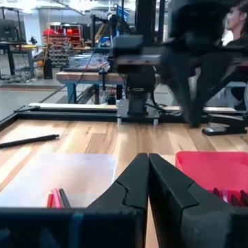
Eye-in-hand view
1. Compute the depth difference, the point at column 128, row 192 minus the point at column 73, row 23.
Around -448.9 cm, I think.
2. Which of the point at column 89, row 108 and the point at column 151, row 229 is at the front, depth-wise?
The point at column 151, row 229 is closest.
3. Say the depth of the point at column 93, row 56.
That's 215.0 cm.
